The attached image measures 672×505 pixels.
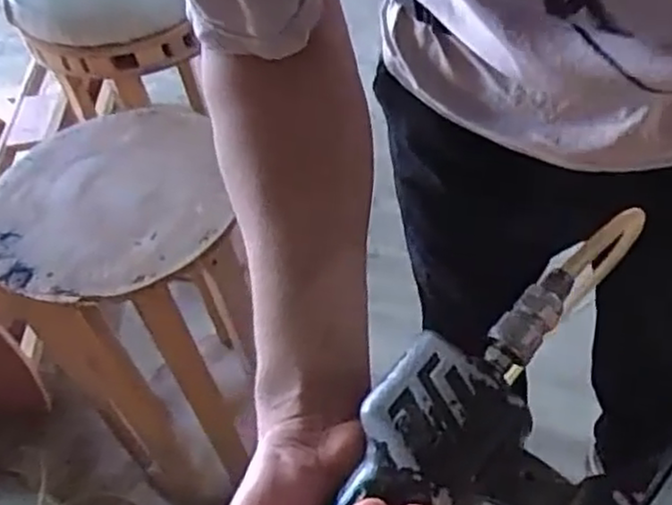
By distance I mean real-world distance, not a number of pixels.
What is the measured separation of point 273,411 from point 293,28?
0.19m

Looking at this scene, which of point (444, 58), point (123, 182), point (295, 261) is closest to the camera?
point (295, 261)

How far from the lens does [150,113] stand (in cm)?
96.8

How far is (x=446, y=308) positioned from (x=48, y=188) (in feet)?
1.67

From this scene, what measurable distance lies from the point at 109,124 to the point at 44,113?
1.566 feet

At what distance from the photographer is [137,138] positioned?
928 millimetres

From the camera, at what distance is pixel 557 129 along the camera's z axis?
504 mm

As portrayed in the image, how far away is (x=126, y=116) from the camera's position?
3.170 feet

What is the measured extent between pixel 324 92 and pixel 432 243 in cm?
31.7

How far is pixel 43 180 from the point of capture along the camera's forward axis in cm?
90.1

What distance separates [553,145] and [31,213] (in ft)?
2.07

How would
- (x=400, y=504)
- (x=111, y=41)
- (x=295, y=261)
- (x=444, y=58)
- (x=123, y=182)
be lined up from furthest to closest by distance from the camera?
1. (x=111, y=41)
2. (x=123, y=182)
3. (x=444, y=58)
4. (x=295, y=261)
5. (x=400, y=504)

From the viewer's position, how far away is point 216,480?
3.988 ft

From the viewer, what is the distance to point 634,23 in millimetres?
290

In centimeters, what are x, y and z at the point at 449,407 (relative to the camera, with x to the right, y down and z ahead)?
(4.9, 6.6, 30.6)

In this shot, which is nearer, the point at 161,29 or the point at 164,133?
the point at 164,133

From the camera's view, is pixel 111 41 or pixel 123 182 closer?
pixel 123 182

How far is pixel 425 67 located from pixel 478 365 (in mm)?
295

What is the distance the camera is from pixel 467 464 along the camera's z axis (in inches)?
11.84

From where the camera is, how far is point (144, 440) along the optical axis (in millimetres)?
1044

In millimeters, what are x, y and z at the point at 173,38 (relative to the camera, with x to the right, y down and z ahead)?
(-242, -320, 1061)

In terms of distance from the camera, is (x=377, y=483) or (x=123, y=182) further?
(x=123, y=182)

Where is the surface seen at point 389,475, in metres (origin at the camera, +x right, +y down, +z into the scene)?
(0.024, 0.095, 0.308)
